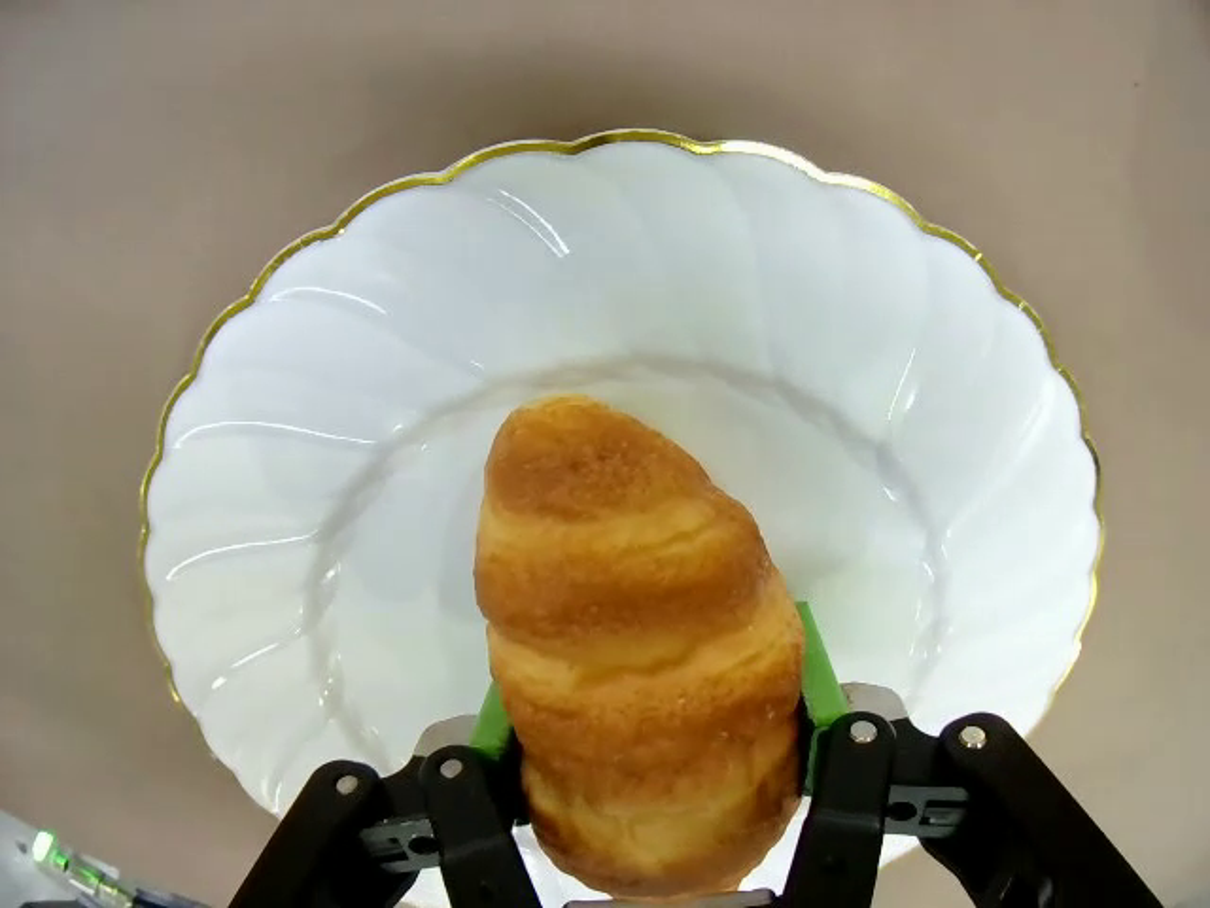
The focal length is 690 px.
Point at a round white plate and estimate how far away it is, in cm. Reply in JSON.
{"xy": [379, 379], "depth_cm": 11.4}
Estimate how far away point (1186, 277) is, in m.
0.12
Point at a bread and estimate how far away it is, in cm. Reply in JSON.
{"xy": [624, 570], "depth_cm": 10.1}
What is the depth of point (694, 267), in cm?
10.6
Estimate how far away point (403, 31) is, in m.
0.10
